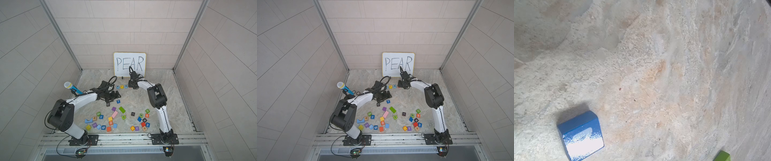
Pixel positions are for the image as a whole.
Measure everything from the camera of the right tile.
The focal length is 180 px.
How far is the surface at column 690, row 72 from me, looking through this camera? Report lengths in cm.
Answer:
The camera is 22.7 centimetres from the surface at column 690, row 72.
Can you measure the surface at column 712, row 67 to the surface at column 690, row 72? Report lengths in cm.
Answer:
About 4.9 centimetres apart.
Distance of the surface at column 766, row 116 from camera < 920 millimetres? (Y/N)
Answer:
Y.
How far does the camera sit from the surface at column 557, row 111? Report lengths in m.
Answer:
Its depth is about 0.129 metres.
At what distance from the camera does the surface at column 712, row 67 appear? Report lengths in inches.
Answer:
About 10.2 inches from the camera.
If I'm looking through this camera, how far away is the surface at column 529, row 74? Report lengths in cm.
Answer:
Close to 11.2 centimetres.
